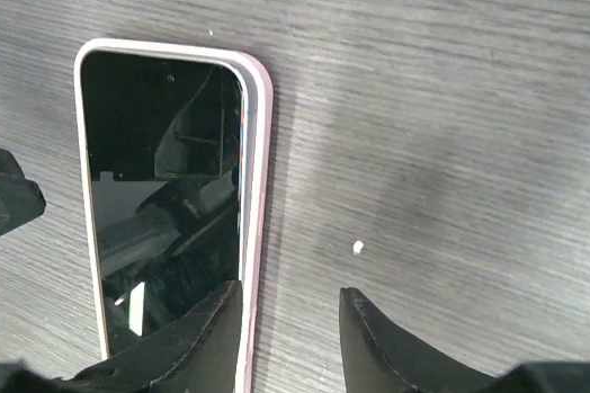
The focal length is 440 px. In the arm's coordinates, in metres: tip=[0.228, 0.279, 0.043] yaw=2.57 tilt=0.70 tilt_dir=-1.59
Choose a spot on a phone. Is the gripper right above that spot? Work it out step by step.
Phone: at (173, 117)
Going straight down, the gripper lands at: (319, 270)
Gap right in the picture: about -0.053 m
Gap up in the picture: about 0.057 m
Picture right, in the arm's axes = (cos(yaw), sin(yaw)) = (cos(2.57), sin(2.57)) = (-0.841, 0.541)
Picture up, in the arm's axes = (-sin(yaw), cos(yaw)) = (-0.541, -0.841)
Move = gap right * picture right + gap up * picture up = -0.053 * (-0.841, 0.541) + 0.057 * (-0.541, -0.841) = (0.014, -0.077) m
New position = tip + move = (0.228, 0.279) + (0.014, -0.077) = (0.242, 0.202) m
Length of the move = sqrt(0.014^2 + (-0.077)^2) = 0.078 m
Lined up (within 0.02 m)? 0.078 >= 0.02, so no
